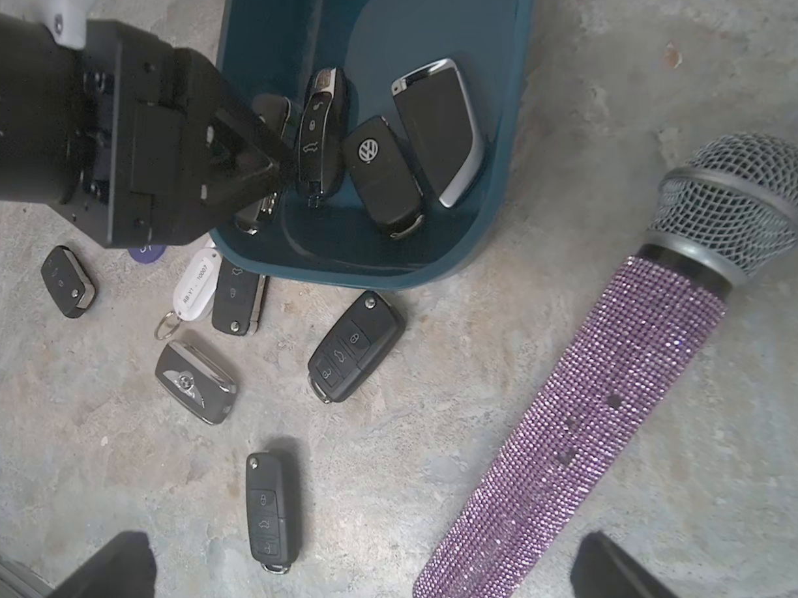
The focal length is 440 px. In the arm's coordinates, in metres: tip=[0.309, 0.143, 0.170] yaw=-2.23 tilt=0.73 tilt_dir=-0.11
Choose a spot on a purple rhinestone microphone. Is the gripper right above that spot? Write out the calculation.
Purple rhinestone microphone: pixel (598, 394)
Going straight down, the gripper lands at: (488, 437)
Error right in the picture ≈ 0.052 m
Error up in the picture ≈ 0.025 m
Picture right, in the arm's axes = (cos(yaw), sin(yaw)) = (cos(-2.23), sin(-2.23)) = (-0.612, -0.790)
Picture up, in the arm's axes = (-sin(yaw), cos(yaw)) = (0.790, -0.612)
Move = error right × picture right + error up × picture up = 0.052 × (-0.612, -0.790) + 0.025 × (0.790, -0.612) = (-0.012, -0.056) m
Target = tip + move = (0.309, 0.143) + (-0.012, -0.056) = (0.297, 0.087) m
Length of the move = √((-0.012)² + (-0.056)²) = 0.057 m
Lined up (within 0.02 m)? 0.057 ≥ 0.02, so no
